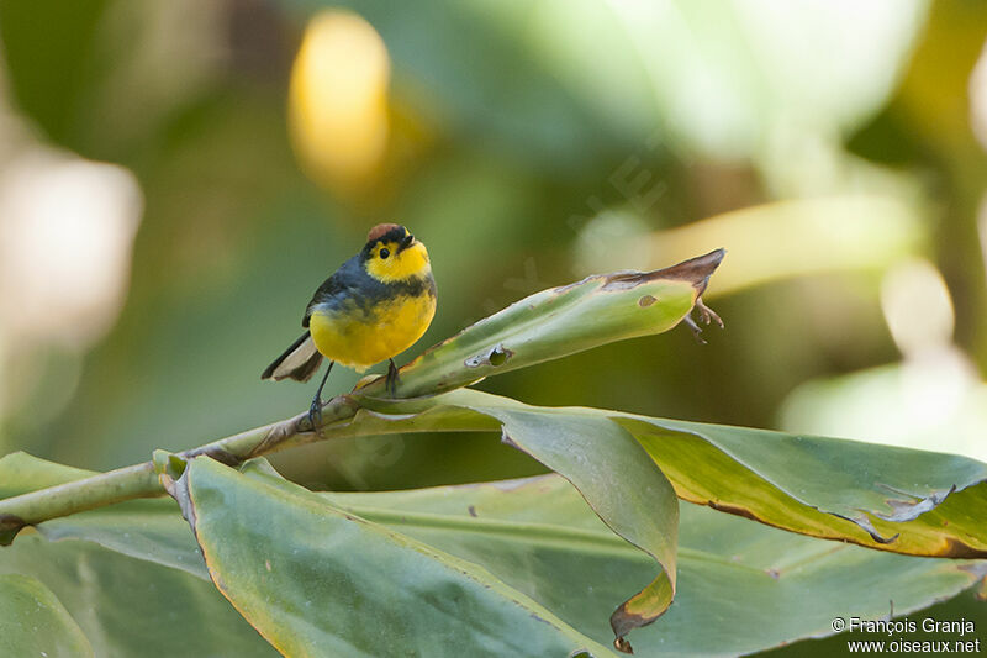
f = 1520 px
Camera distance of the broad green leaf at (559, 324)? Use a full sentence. The broad green leaf at (559, 324) is at a depth of 54.3 cm.
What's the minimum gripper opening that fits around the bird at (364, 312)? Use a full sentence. Side to side, the width of the bird at (364, 312) is about 4.3 cm.
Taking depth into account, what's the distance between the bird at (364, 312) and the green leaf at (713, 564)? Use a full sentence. As the crow flies, the bird at (364, 312) to the green leaf at (713, 564) is 19.9 cm.
